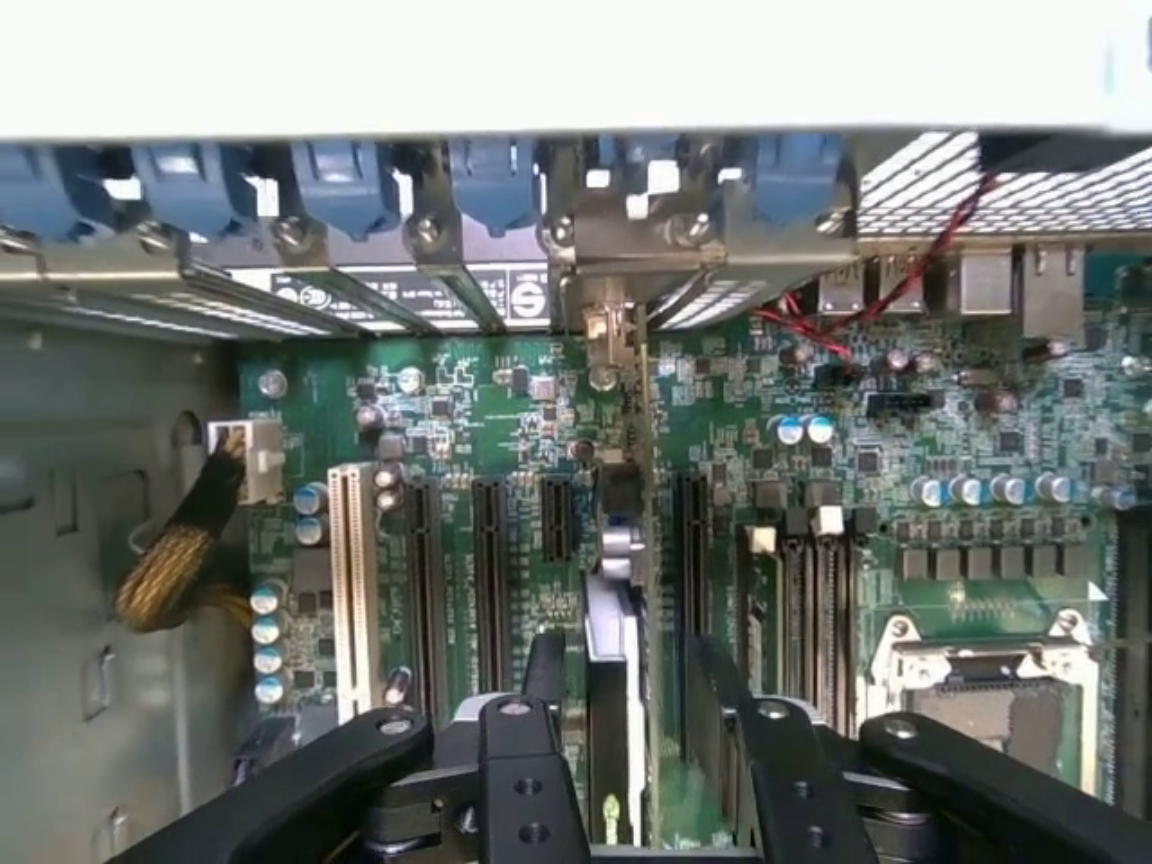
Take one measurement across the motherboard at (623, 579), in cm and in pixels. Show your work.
Physical span ≈ 27.0 cm
Opposite edges: (258, 618), (1114, 527)
Apparent span = √((1114 - 258)² + (618 - 527)²) = 861 px
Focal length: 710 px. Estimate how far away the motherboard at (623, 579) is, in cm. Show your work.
Distance = focal length · physical span / apparent span = 710 · 27.0 / 861 = 22.3 cm
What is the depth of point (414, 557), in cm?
21.6
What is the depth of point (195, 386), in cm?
20.1
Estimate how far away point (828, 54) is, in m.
0.065
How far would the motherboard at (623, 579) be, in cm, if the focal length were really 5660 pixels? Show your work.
Distance = focal length · physical span / apparent span = 5660 · 27.0 / 861 = 177.5 cm
